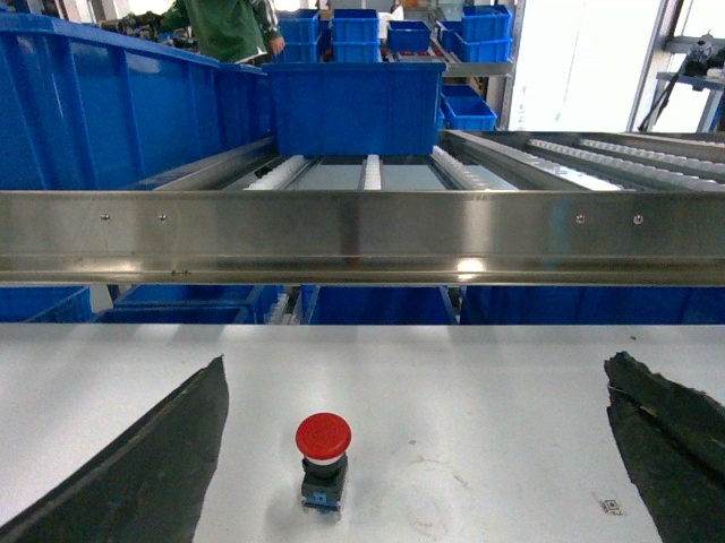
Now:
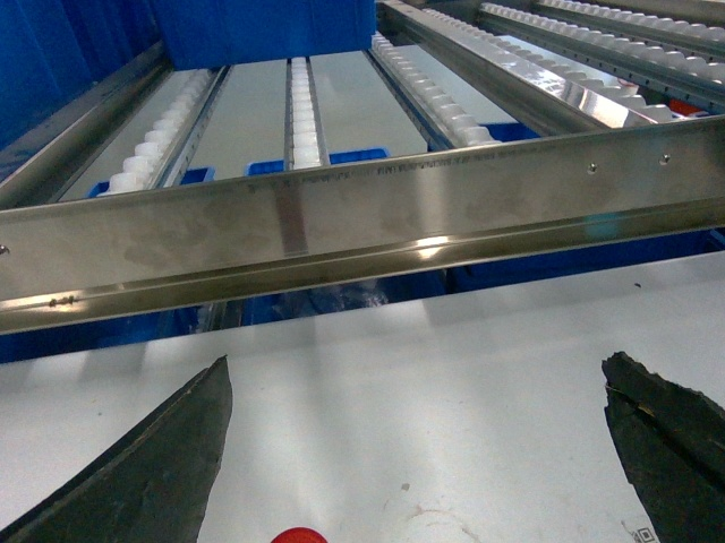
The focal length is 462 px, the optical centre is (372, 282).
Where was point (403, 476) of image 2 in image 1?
[412, 435]
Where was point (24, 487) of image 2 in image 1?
[121, 399]
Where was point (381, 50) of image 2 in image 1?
[439, 157]
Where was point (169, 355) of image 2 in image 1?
[240, 335]
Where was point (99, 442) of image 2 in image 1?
[179, 381]
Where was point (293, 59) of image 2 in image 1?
[369, 155]
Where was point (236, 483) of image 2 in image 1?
[278, 420]
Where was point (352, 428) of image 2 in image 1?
[376, 399]
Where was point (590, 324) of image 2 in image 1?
[587, 358]
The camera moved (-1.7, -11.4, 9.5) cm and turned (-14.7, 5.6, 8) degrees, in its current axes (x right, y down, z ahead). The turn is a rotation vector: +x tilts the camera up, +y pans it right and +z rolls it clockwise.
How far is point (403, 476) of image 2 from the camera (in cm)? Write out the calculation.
Same point in image 1: (412, 435)
Lens distortion: small
Without the rotation = (412, 435) rotated by (14.7, -5.6, -8) degrees = (378, 308)
Shift in y = 308 - 476 = -168 px
Pixels from centre = 308 - 282 = 26 px
Depth = (focal length × move down - pixels from centre × move ahead) / shift = (462 × (-11.4) - 26 × 9.5) / (-168) = (-5266.8 - 247) / (-168) = -5513.8 / (-168) = 32.8 cm
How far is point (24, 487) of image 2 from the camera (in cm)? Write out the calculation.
Same point in image 1: (121, 399)
Lens distortion: small
Without the rotation = (121, 399) rotated by (14.7, -5.6, -8) degrees = (82, 319)
Shift in y = 319 - 487 = -168 px
Pixels from centre = 319 - 282 = 37 px
Depth = (focal length × move down - pixels from centre × move ahead) / shift = (462 × (-11.4) - 37 × 9.5) / (-168) = (-5266.8 - 351.5) / (-168) = -5618.3 / (-168) = 33.4 cm
